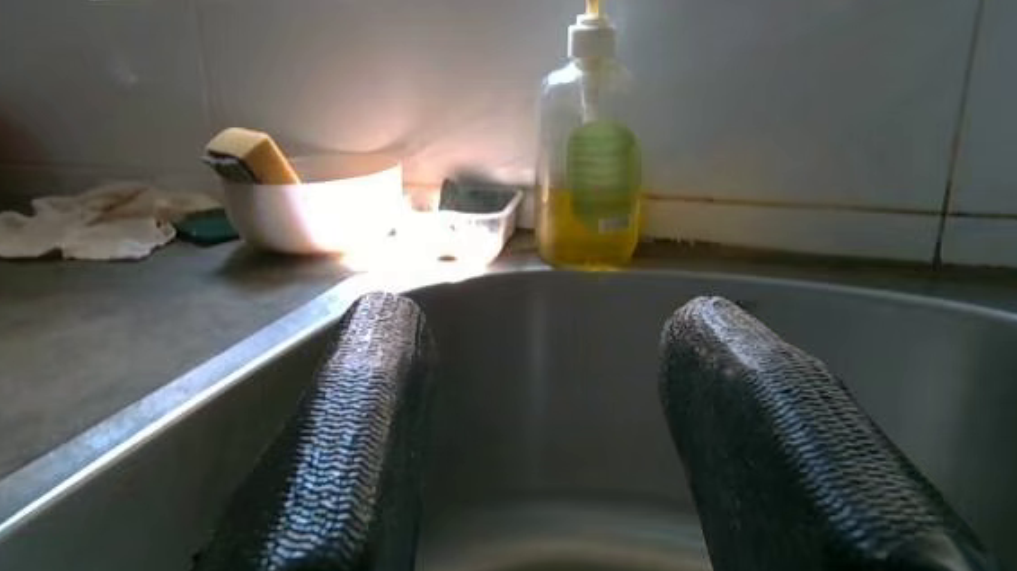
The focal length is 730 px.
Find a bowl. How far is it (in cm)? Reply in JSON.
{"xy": [345, 203], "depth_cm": 50.0}
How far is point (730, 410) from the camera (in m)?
0.08
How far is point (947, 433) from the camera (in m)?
0.41
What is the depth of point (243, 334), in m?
0.39
